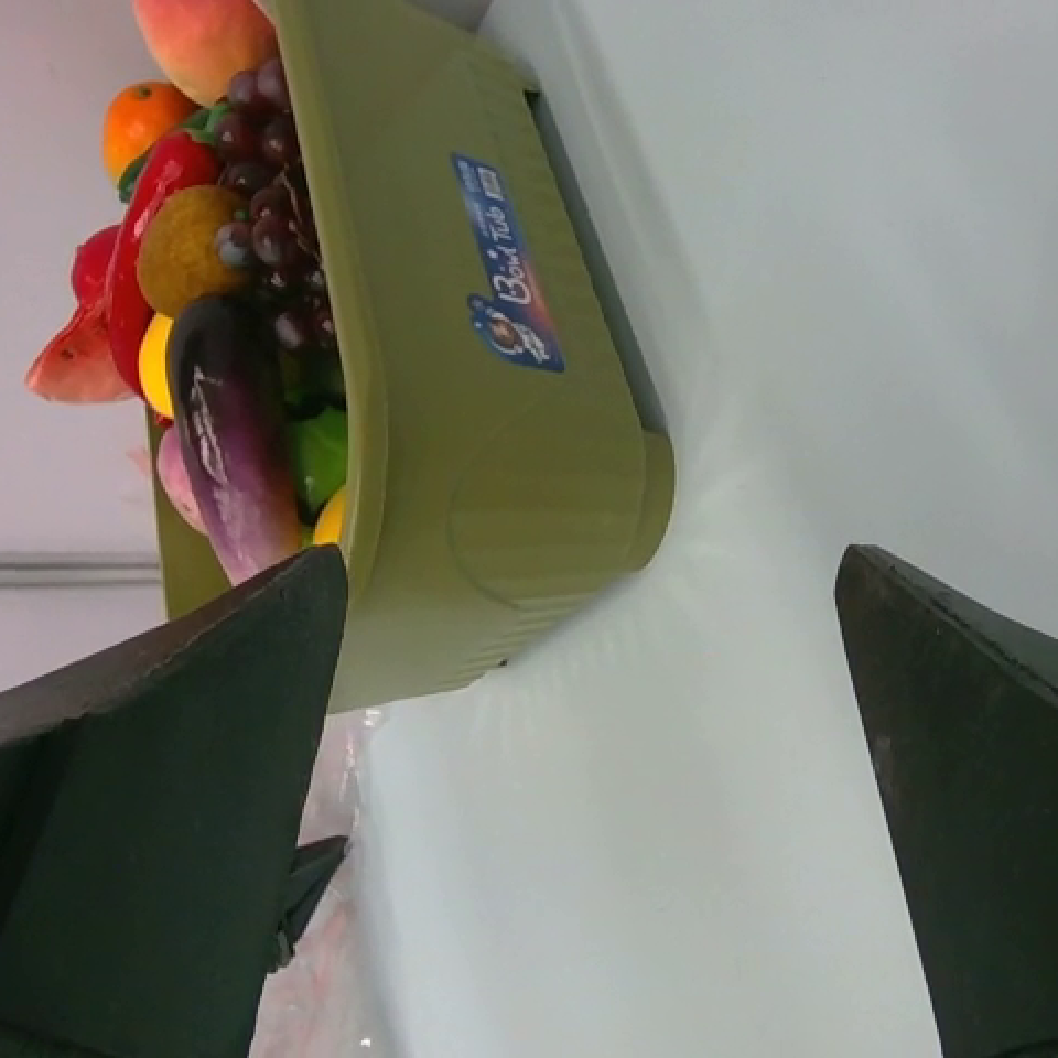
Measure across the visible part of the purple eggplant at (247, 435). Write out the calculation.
Actual size ≈ 3.9 cm
Edge pixels: (181, 447), (285, 429)
Size in the image = √((285 − 181)² + (447 − 429)²) = 106 px
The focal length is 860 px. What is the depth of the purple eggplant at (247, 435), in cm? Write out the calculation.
Distance = focal length × actual size / size in the image = 860 × 3.9 / 106 = 31.6 cm
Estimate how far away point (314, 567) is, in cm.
13.3
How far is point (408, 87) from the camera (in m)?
0.370
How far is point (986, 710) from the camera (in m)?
0.099
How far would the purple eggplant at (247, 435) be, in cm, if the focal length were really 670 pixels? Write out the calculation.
Distance = focal length × actual size / size in the image = 670 × 3.9 / 106 = 24.7 cm
